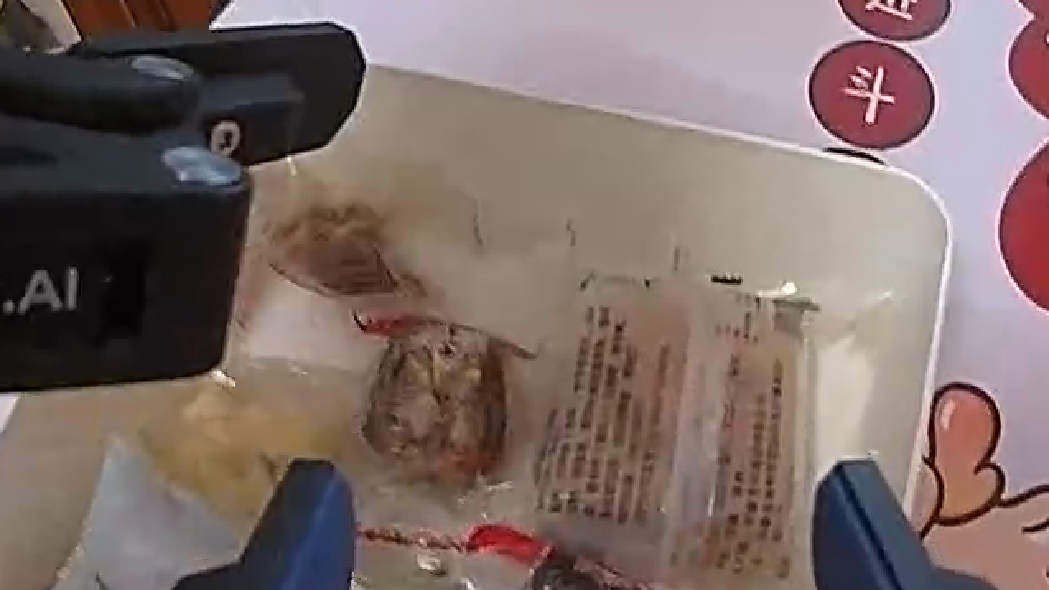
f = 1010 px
* **width across the small dark snack at column 435, row 404:** 0.044 metres.
* **the small dark snack at column 435, row 404 depth:** 0.310 metres.
